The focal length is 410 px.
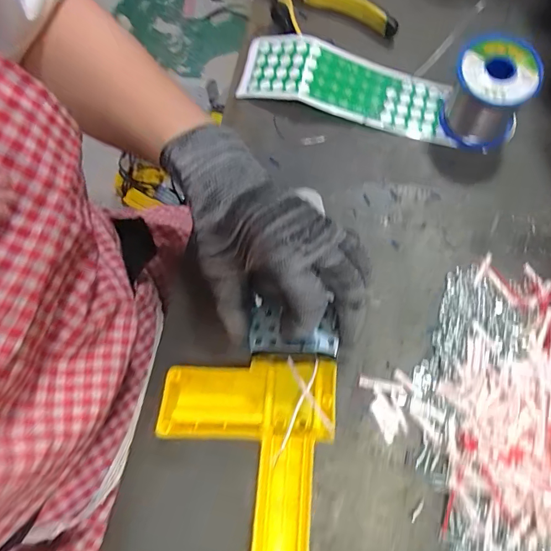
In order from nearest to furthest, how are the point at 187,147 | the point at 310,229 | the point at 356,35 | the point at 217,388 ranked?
the point at 310,229 < the point at 187,147 < the point at 217,388 < the point at 356,35

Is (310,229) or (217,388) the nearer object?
(310,229)

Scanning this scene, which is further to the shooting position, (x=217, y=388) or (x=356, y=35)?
(x=356, y=35)

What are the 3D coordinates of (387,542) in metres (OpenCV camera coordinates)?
(0.078, 0.179, 0.273)

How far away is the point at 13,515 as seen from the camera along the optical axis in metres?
0.25

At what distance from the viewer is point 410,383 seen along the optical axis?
29.1 centimetres

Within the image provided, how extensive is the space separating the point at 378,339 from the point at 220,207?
0.15 metres

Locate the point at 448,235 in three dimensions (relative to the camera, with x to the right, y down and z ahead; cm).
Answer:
(14.7, -3.3, 31.8)

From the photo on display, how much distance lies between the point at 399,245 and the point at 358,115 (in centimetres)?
12.8

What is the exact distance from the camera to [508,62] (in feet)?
0.93

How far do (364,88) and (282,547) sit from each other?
0.36 m

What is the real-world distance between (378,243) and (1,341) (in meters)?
0.25

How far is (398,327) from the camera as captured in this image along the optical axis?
12.08 inches

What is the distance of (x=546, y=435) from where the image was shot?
0.25m

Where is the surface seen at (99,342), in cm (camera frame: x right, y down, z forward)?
(-11.1, 4.3, 29.4)

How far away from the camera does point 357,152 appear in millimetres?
349

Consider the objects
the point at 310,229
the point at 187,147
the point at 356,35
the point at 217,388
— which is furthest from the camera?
the point at 356,35

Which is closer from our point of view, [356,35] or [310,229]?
[310,229]

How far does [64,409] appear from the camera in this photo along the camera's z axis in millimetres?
264

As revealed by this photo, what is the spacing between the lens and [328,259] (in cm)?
25.4

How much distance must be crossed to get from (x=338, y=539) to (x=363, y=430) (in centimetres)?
7.0

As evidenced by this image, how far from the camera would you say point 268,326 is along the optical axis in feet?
0.99
